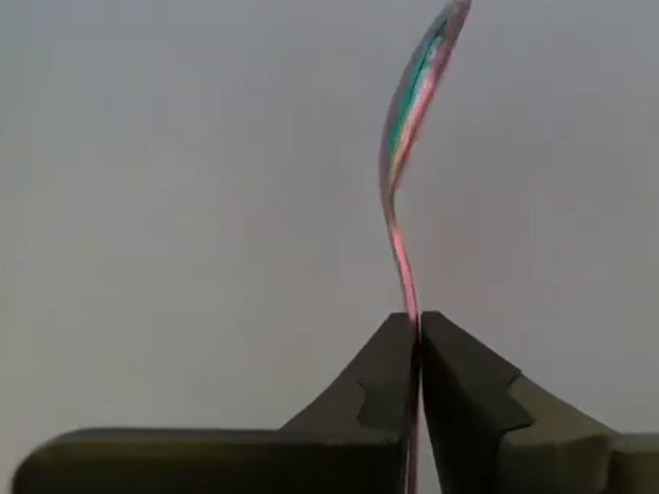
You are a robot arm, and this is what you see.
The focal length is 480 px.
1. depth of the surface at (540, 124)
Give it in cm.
17 cm
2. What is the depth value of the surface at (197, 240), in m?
0.18 m
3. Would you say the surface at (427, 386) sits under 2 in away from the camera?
no
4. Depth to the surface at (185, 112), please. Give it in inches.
8 in
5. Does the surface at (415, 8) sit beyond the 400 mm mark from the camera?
no
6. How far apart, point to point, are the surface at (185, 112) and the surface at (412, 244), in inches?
5 in
